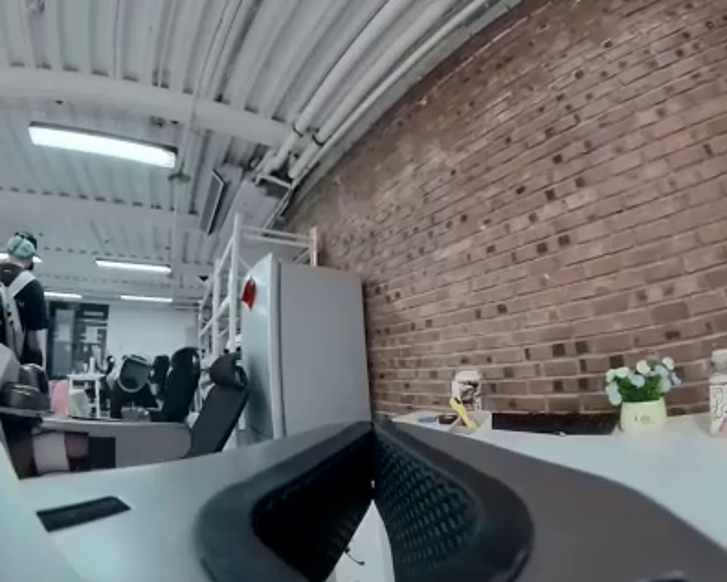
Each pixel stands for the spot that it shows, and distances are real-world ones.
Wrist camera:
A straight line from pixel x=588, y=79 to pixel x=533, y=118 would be 254 mm long.
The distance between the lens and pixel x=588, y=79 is 656 mm.
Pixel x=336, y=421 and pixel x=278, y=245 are 1283 mm apart.
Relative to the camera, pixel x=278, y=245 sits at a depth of 1960 mm.
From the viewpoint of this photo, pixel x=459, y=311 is 1086 mm away.
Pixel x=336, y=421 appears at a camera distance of 1254 mm.
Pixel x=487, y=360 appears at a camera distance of 969 mm.
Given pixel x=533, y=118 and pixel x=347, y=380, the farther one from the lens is pixel x=347, y=380.
